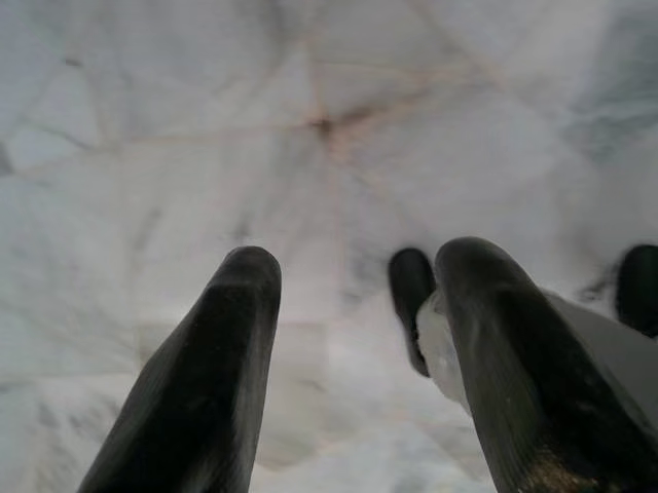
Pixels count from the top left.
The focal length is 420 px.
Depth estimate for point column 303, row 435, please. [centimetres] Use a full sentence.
Point column 303, row 435 appears at a camera distance of 68.7 cm.
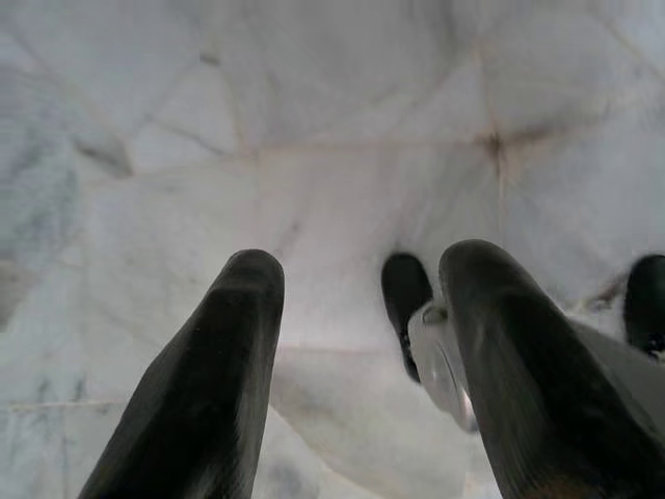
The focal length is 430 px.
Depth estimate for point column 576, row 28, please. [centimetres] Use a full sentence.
Point column 576, row 28 appears at a camera distance of 61.6 cm.
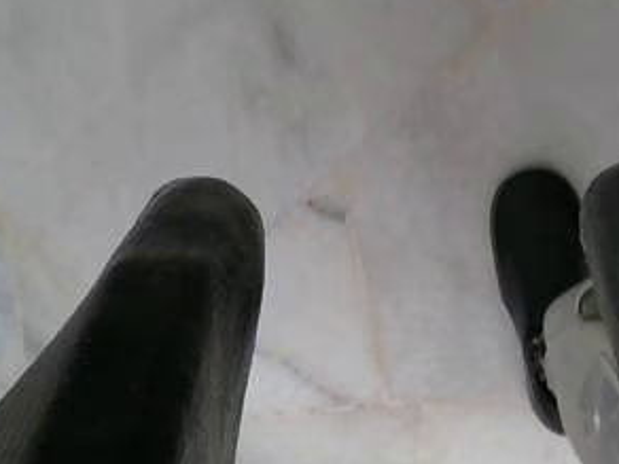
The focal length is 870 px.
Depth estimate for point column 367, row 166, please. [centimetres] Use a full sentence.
Point column 367, row 166 appears at a camera distance of 65.3 cm.
